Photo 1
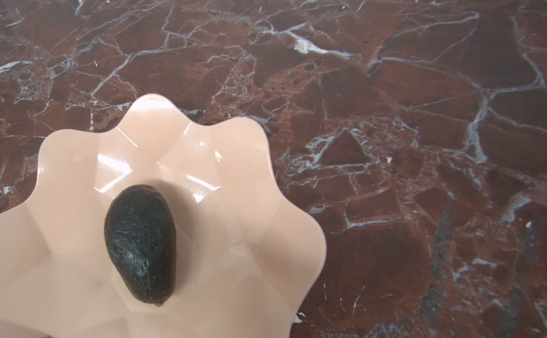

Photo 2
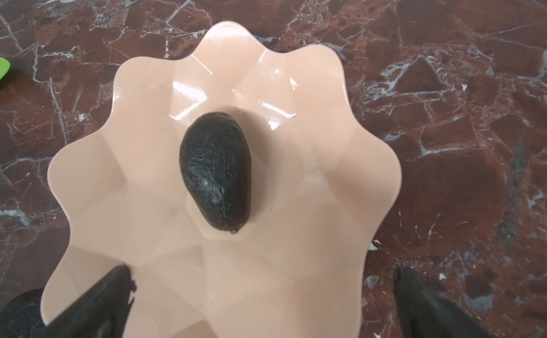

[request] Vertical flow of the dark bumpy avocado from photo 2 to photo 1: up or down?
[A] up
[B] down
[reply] B
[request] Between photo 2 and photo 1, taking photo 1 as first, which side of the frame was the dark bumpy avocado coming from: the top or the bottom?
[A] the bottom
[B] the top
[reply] A
